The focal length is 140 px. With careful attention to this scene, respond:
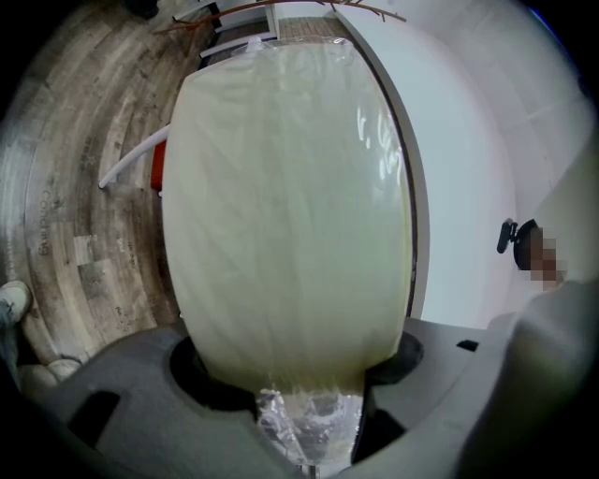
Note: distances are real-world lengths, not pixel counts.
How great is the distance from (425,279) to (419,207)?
15.30 inches

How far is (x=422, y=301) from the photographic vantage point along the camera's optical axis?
0.59m

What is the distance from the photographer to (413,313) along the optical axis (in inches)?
25.80

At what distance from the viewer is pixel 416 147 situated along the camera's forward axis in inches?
21.60

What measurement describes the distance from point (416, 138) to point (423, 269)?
0.71 metres

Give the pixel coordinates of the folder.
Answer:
(291, 205)

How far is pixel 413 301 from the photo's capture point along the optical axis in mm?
669

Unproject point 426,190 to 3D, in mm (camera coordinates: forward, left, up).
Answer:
(551, -645, 241)

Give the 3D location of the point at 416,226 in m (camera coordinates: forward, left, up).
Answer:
(0.665, -0.671, 0.062)

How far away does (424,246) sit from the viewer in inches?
23.67

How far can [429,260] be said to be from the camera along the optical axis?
572 mm

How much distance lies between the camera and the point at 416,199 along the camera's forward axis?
627mm

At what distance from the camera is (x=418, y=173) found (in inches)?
22.80

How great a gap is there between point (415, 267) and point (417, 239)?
0.17 metres
